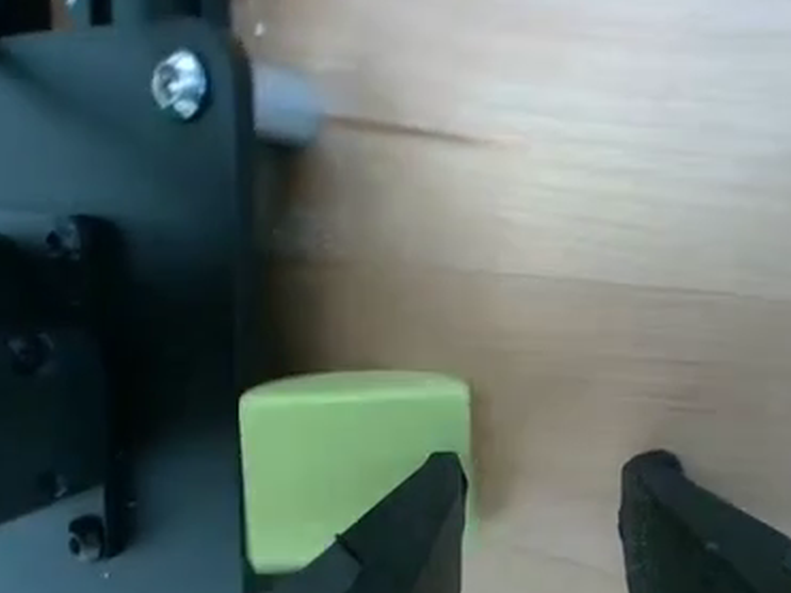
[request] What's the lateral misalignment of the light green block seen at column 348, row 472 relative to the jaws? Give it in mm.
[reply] left by 28
